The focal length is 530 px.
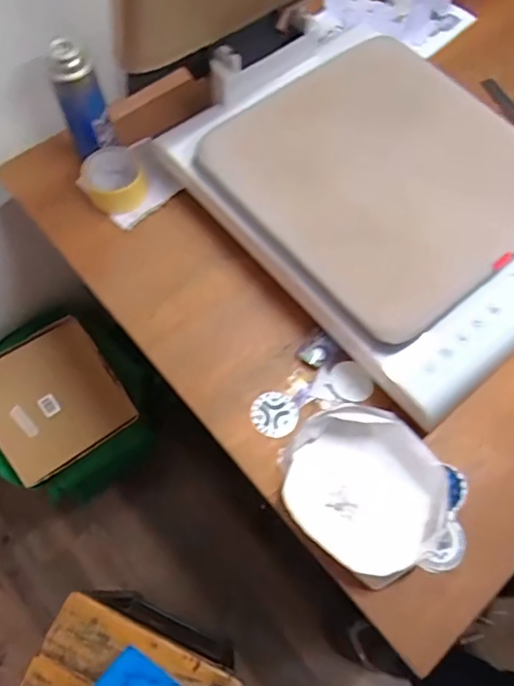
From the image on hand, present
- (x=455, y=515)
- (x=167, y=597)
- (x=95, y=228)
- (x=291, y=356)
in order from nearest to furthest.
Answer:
(x=455, y=515) → (x=291, y=356) → (x=95, y=228) → (x=167, y=597)

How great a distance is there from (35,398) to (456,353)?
828 millimetres

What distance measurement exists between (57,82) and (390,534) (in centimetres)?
70.4

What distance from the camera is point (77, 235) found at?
30.07 inches

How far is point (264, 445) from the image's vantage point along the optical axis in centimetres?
65.4

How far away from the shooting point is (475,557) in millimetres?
609

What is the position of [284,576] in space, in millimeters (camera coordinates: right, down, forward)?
(67, 582, 1313)

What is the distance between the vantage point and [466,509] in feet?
2.085

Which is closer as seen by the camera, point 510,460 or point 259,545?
point 510,460

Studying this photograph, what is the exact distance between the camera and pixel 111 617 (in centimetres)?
79.2

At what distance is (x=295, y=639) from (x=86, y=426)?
0.719m

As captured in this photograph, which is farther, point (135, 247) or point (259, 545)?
point (259, 545)

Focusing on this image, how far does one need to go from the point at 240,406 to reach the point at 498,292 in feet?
1.194

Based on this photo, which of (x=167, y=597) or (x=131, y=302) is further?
(x=167, y=597)

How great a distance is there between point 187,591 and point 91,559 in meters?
0.254

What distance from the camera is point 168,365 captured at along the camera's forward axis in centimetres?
69.7

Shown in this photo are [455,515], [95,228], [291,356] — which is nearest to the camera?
[455,515]

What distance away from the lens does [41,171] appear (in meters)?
0.787

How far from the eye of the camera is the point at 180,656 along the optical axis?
0.773 meters

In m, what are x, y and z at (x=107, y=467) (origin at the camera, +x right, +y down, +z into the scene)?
(-0.352, 0.294, 1.242)

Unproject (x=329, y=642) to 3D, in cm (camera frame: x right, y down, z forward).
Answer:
(17.5, 71.9, 126.6)

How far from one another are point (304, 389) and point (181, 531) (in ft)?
2.649

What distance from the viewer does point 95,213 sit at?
30.80 inches
